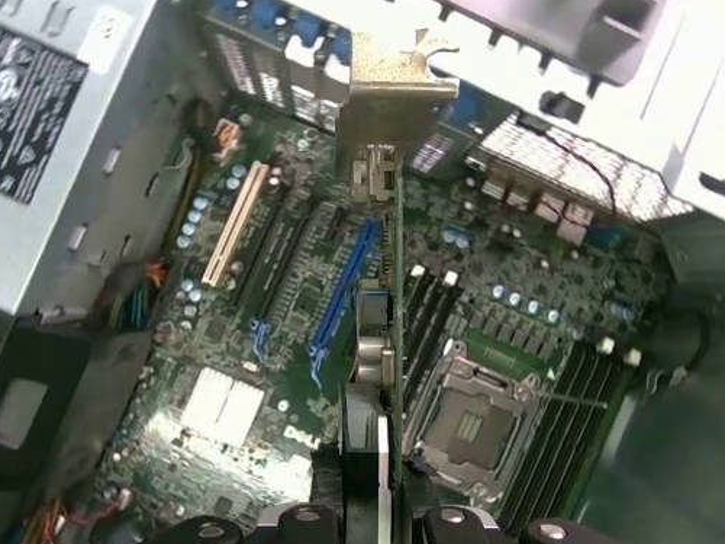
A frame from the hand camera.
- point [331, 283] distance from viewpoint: 15.0 inches
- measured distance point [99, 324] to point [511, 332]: 10.1 inches
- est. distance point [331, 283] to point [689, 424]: 9.0 inches
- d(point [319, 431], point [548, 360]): 6.4 inches
